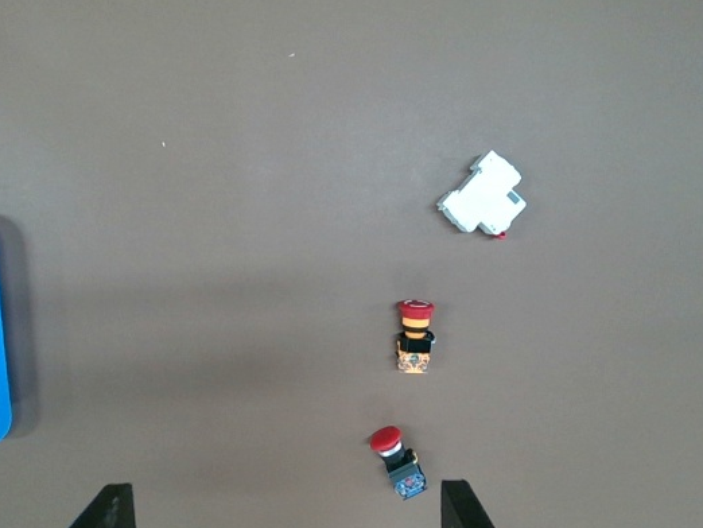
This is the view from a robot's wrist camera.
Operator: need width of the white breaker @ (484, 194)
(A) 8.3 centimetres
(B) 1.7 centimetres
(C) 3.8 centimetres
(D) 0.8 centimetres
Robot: A
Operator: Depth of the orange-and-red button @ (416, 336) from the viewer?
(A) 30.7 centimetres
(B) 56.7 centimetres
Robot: B
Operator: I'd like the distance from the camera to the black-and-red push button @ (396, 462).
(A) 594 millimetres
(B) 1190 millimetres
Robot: A
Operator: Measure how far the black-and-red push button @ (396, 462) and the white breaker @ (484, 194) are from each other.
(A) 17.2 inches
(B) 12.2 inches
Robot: B
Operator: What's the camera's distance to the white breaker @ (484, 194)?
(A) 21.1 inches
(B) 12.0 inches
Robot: A
